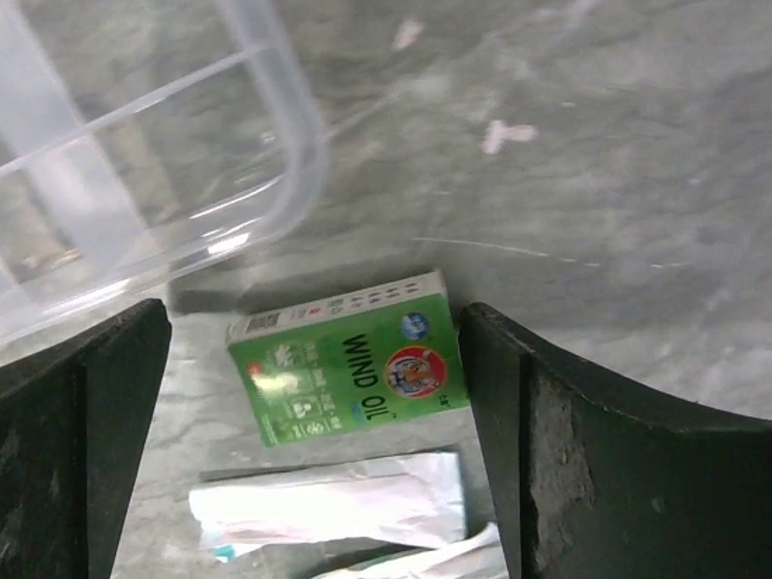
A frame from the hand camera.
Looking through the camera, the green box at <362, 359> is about 14cm away.
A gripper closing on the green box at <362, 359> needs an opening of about 3cm.
